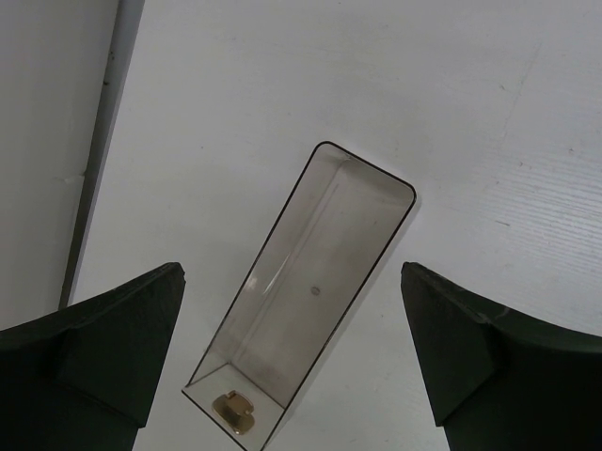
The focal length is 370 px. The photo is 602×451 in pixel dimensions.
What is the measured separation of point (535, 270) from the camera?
0.258m

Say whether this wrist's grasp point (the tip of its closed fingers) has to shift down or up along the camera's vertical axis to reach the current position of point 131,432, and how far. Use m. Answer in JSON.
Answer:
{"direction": "down", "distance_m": 0.044}

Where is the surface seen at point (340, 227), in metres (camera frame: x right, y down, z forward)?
(0.031, -0.002, 0.311)

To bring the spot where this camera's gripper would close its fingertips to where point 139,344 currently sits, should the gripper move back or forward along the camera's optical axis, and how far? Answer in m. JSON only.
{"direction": "back", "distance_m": 0.036}

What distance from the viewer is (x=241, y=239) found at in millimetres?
347

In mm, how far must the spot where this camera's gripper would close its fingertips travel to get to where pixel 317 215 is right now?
172

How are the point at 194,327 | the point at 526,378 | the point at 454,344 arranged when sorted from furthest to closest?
the point at 194,327
the point at 454,344
the point at 526,378

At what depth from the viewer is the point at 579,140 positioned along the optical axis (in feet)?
0.812

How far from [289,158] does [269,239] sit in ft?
0.244

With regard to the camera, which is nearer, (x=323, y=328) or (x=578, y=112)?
(x=578, y=112)

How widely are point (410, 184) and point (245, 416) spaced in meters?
0.230

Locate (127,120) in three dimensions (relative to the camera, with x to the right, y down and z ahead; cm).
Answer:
(-19.4, -12.1, 40.3)

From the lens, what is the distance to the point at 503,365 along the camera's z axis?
74 millimetres

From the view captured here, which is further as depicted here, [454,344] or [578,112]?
[578,112]

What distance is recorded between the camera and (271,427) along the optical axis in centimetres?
30.3

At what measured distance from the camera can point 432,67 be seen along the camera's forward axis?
11.14 inches

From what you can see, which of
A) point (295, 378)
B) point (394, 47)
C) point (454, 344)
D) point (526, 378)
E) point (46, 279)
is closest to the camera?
point (526, 378)

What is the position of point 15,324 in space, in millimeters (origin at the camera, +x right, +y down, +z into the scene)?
(-379, 124, 479)

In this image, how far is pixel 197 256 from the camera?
36.6 cm

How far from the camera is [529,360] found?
0.215 ft

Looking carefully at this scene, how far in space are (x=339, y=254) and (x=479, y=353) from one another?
0.227 meters

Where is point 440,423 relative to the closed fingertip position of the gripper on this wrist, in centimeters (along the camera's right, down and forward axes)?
(4.7, 4.2, -4.0)

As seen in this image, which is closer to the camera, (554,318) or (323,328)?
(554,318)

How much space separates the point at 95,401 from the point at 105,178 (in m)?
0.382

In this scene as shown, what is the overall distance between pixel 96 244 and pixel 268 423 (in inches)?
10.97

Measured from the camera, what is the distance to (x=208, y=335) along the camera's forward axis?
14.23 inches

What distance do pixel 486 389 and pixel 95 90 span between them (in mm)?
549
